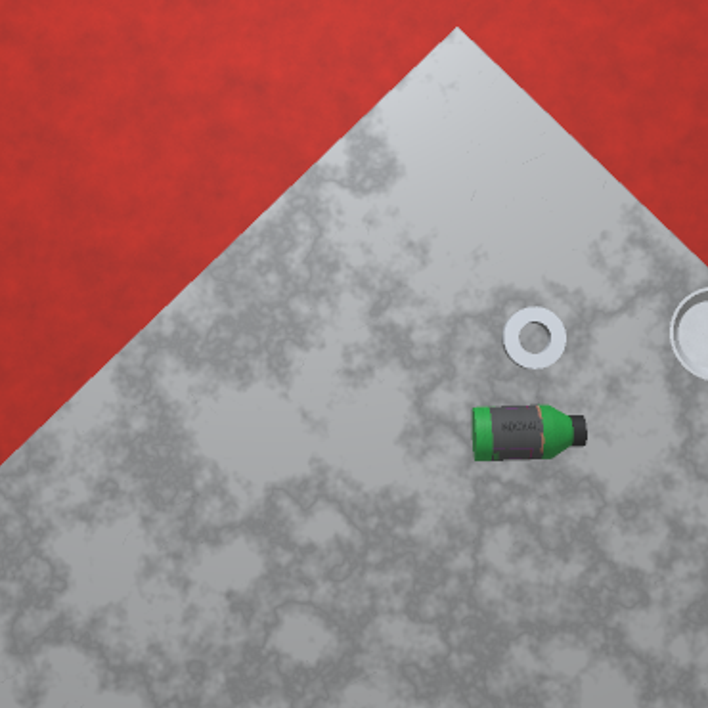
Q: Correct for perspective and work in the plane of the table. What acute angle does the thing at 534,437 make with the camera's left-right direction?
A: 2°
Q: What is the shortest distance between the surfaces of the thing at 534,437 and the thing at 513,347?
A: 3.5 cm
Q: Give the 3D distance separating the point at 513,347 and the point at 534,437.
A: 9.2 cm
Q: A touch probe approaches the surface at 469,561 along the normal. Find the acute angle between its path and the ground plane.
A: 90°
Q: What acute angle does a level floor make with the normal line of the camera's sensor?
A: 85°
